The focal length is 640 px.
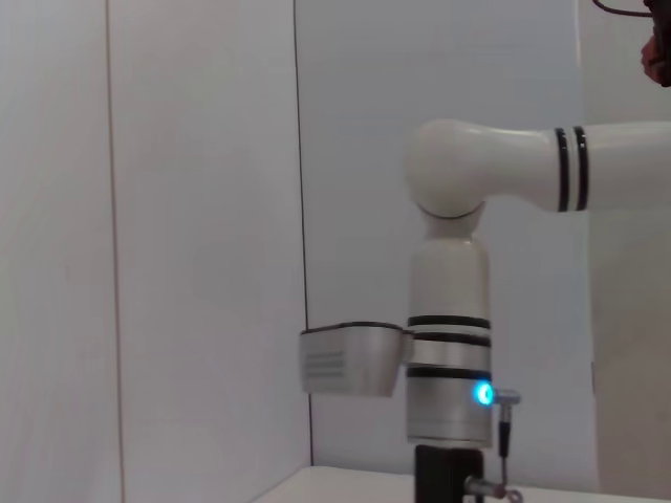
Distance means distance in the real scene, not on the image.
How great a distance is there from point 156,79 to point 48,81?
5.78 inches

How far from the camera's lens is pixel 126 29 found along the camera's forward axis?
0.633 metres

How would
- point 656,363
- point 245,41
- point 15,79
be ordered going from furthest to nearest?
point 656,363
point 245,41
point 15,79

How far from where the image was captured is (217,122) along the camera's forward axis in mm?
768

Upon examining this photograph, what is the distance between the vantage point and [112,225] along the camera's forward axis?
59.6cm

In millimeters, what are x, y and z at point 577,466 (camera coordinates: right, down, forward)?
(318, 272, 825)

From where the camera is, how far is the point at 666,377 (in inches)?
64.40

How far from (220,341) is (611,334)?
1.275m

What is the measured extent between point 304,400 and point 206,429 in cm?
24.1

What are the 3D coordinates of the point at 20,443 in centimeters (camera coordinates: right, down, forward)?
(-23.5, 14.4, 49.1)

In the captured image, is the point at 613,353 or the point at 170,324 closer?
the point at 170,324

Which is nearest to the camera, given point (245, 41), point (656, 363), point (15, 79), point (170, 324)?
point (15, 79)

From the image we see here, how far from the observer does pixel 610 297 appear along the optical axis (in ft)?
5.506

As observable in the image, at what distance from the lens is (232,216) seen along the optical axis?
78.3cm

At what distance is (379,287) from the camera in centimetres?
92.0

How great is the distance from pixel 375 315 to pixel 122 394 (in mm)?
417

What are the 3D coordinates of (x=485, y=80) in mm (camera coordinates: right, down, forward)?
(216, -240, 882)

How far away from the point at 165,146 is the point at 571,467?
0.638 metres

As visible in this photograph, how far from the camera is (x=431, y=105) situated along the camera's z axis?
0.905 meters

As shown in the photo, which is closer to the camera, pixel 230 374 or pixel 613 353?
pixel 230 374

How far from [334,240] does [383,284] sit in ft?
0.322

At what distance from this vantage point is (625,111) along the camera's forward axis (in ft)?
5.724
